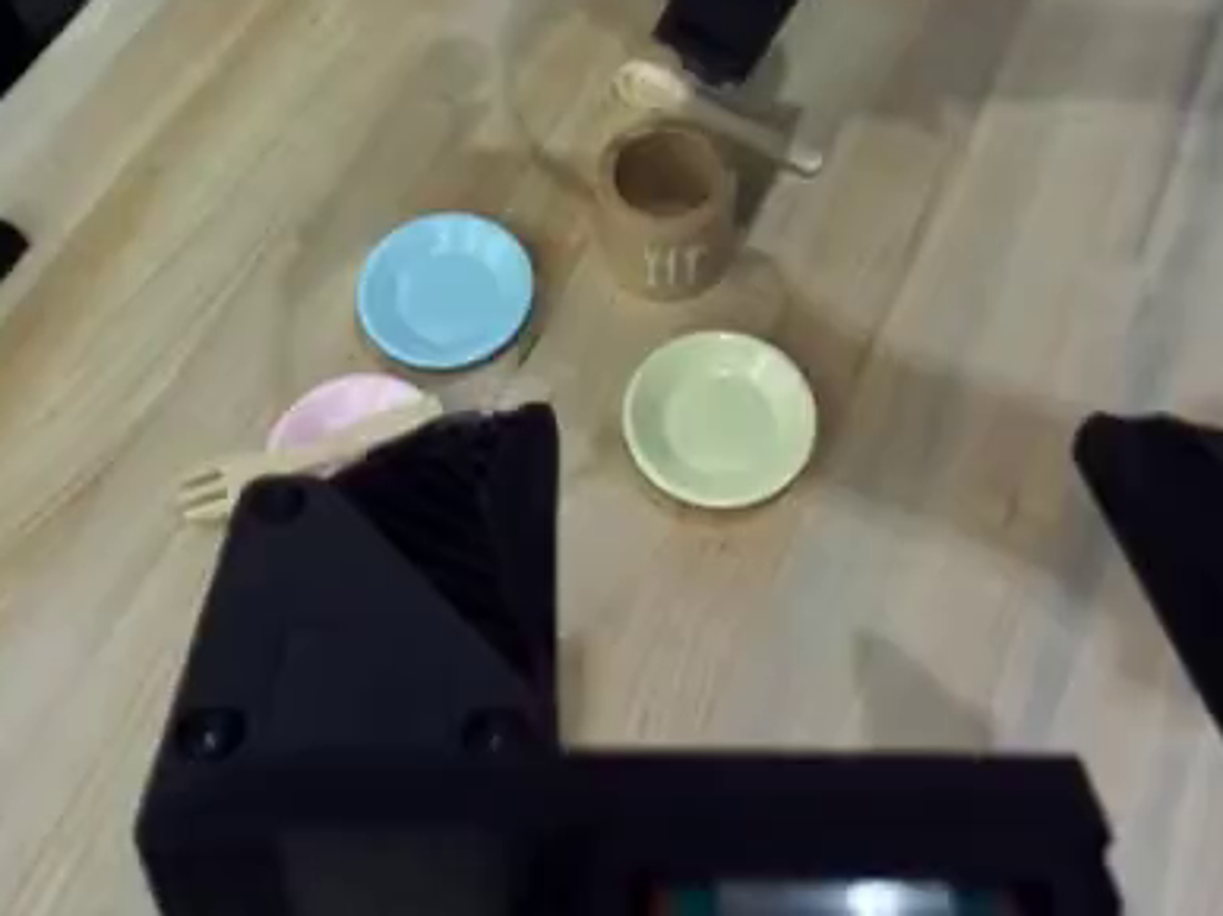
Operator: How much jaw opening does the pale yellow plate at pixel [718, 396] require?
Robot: 8.0 cm
